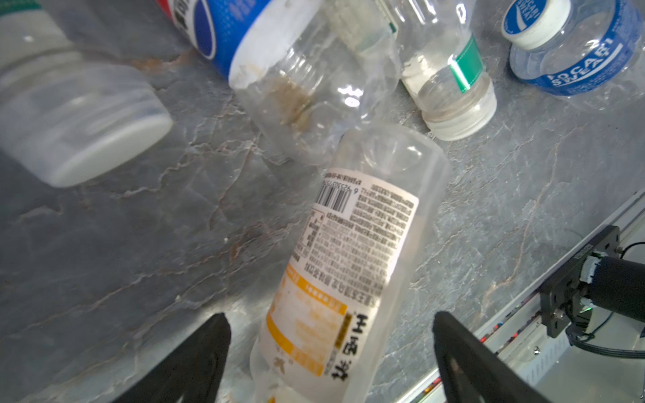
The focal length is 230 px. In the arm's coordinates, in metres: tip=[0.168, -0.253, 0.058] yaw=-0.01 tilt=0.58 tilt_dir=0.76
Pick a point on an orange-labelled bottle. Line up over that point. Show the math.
Orange-labelled bottle: pixel (352, 251)
Where the gripper would land: (324, 329)
Offset right in the image ≈ 0.010 m
Offset up in the image ≈ 0.032 m
Image right, in the arm's axes = (cos(yaw), sin(yaw)) = (cos(-0.01), sin(-0.01)) = (1.000, -0.010)
Image up, in the arm's axes = (-sin(yaw), cos(yaw)) = (0.010, 1.000)
Move = offset right × image right + offset up × image up = 0.010 × (1.000, -0.010) + 0.032 × (0.010, 1.000) = (0.010, 0.032) m
Goal = tip + move = (0.168, -0.253) + (0.010, 0.032) = (0.178, -0.221) m
Distance to move = √(0.010² + 0.032²) = 0.034 m
Lined up already (within 0.02 m)? 0.034 ≥ 0.02, so no
